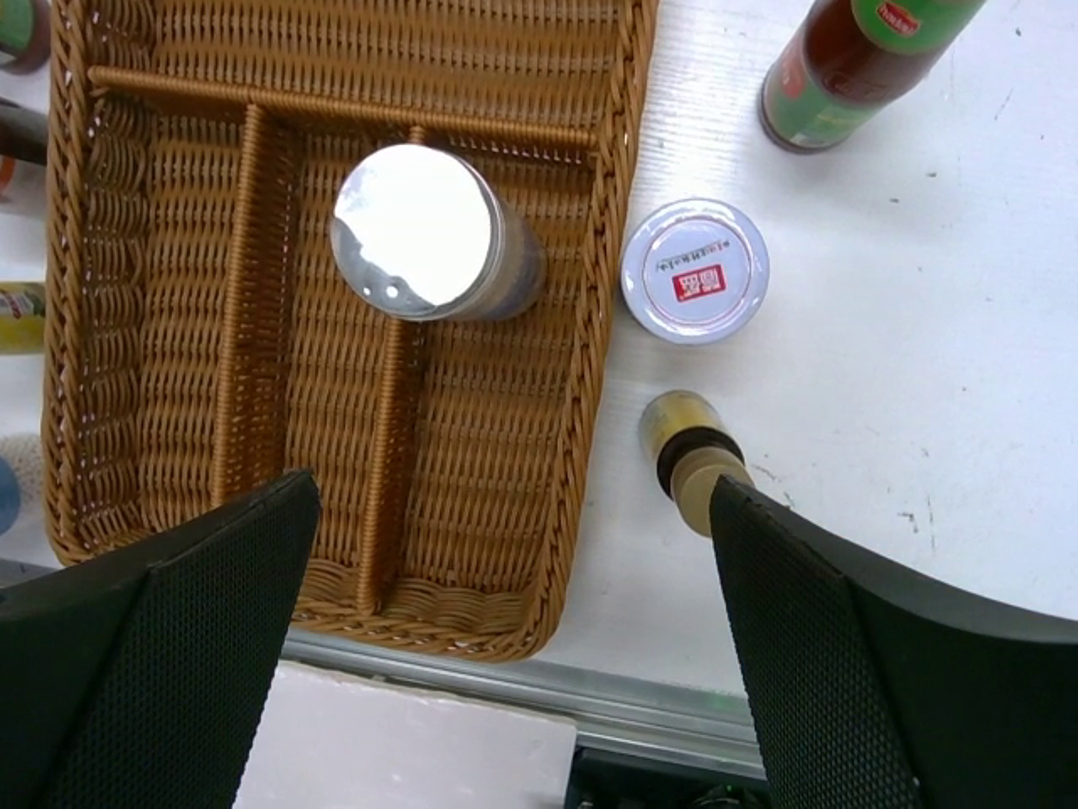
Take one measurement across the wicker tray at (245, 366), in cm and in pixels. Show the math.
Actual size ≈ 29.4 cm
Edges: (50, 318), (608, 331)
Apparent size = √((608 − 50)² + (331 − 318)²) = 558 px
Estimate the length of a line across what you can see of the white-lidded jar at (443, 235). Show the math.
Actual size ≈ 5.5 cm
Edges: (374, 305), (490, 188)
Apparent size = √((490 − 374)² + (305 − 188)²) = 165 px
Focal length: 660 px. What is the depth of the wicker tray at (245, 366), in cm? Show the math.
Distance from the camera = focal length × actual size ÷ apparent size = 660 × 29.4 ÷ 558 = 34.8 cm
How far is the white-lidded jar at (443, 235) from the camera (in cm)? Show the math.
Distance from the camera = focal length × actual size ÷ apparent size = 660 × 5.5 ÷ 165 = 22.0 cm
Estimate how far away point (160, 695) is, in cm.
8.9
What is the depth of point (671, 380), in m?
0.377
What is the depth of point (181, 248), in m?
0.388
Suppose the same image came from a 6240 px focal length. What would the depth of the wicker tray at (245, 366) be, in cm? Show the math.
Distance from the camera = focal length × actual size ÷ apparent size = 6240 × 29.4 ÷ 558 = 328.8 cm
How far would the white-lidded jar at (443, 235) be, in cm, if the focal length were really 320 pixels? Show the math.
Distance from the camera = focal length × actual size ÷ apparent size = 320 × 5.5 ÷ 165 = 10.7 cm
